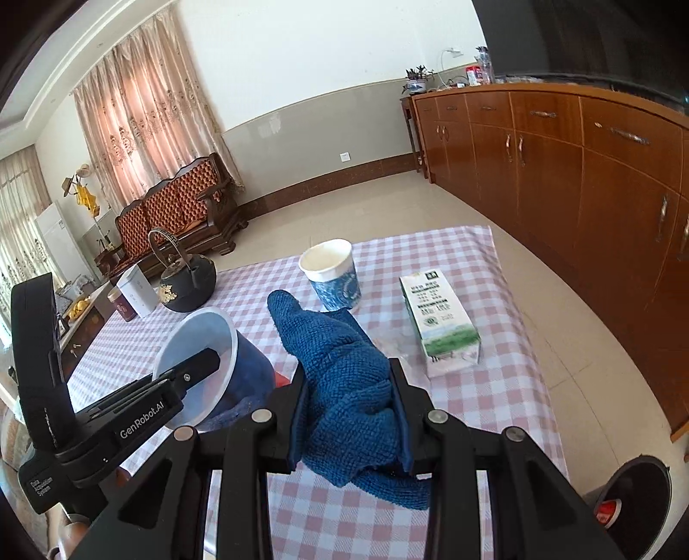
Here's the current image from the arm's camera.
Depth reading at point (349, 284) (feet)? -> about 1 ft
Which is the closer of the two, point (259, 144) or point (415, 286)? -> point (415, 286)
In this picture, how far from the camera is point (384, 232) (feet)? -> about 5 ft
